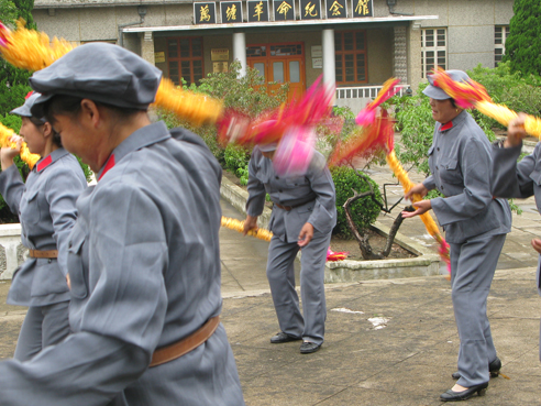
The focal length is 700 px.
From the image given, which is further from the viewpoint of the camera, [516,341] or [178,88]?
[516,341]

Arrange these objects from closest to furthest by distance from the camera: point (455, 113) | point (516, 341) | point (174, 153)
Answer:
point (174, 153), point (455, 113), point (516, 341)

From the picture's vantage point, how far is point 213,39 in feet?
89.4

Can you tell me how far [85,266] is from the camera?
1.75 meters

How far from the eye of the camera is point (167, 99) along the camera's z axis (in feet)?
8.93

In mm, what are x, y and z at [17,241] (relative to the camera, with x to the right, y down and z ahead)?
(-2851, 433, 7901)

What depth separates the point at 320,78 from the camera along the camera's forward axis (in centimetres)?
296

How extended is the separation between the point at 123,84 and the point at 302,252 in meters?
4.16

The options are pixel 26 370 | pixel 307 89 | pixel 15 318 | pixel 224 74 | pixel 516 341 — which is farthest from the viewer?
pixel 224 74

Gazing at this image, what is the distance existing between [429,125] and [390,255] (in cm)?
172

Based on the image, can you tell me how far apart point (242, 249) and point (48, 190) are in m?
6.27

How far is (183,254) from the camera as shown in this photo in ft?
5.60

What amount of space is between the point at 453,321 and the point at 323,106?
378 cm

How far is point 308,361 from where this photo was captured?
5260mm

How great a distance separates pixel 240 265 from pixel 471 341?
4.69m

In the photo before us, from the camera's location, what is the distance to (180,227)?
168cm

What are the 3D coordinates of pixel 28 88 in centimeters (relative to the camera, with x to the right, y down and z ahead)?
(-564, -266, 1639)

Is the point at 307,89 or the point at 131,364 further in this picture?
the point at 307,89

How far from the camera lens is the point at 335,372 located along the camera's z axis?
497 cm

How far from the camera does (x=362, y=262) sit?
25.5ft

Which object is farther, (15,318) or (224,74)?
(224,74)

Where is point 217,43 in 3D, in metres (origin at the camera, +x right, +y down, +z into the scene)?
(-2.06, -6.16, 27.28)

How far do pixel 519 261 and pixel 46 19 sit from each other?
20.9 metres
